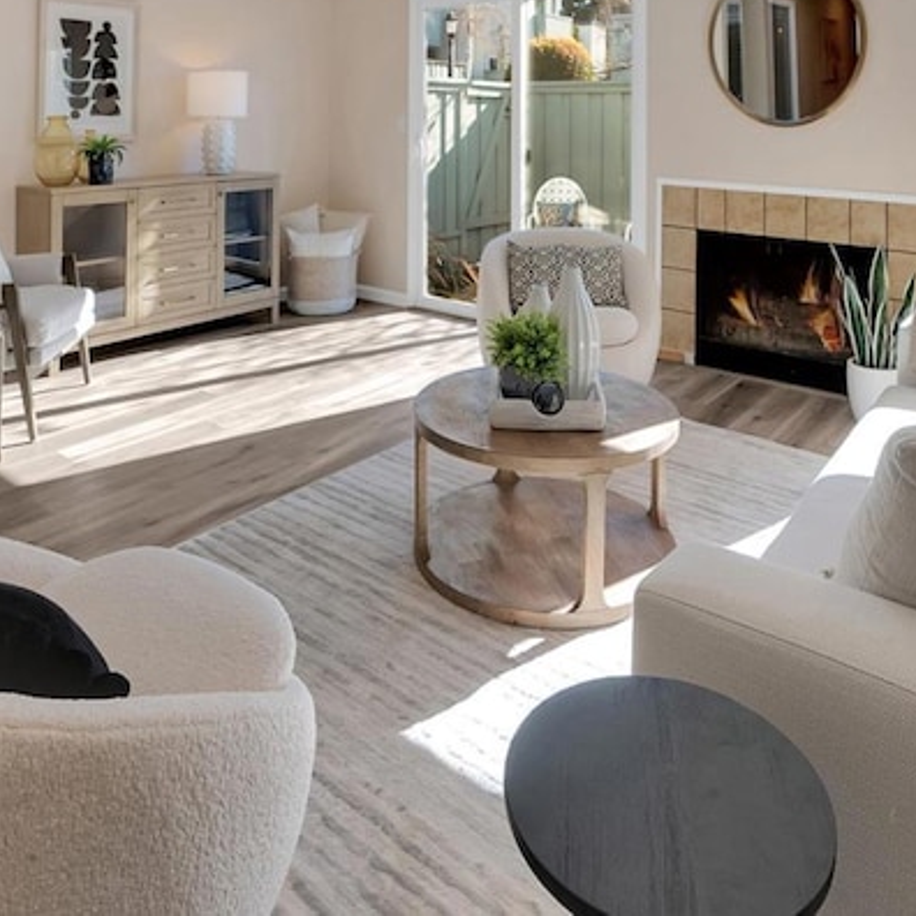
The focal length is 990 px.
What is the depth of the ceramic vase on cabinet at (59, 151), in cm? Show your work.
Opposite edges: (56, 115), (55, 187)
Physical size ≈ 38.1 cm
Size in pixels = √((56 − 55)² + (187 − 115)²) = 72 px
Depth = focal length × physical size ÷ size in pixels = 990 × 38.1 ÷ 72 = 523.9 cm
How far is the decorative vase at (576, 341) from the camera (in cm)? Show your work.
Opposite edges: (567, 266), (588, 399)
Physical size ≈ 37.9 cm
Size in pixels = √((588 − 567)² + (399 − 266)²) = 135 px
Depth = focal length × physical size ÷ size in pixels = 990 × 37.9 ÷ 135 = 277.9 cm
